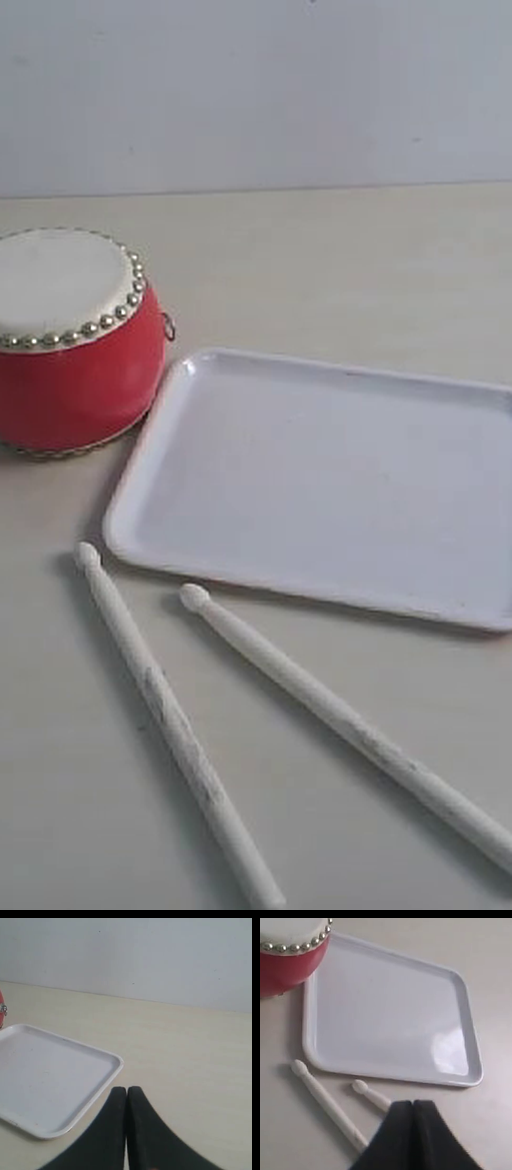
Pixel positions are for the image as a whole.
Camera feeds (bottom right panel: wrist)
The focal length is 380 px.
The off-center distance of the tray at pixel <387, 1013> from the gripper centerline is 1.2 inches left.
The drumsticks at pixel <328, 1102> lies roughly 11.9 inches from the fingertips.
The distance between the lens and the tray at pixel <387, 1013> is 19.9 inches.
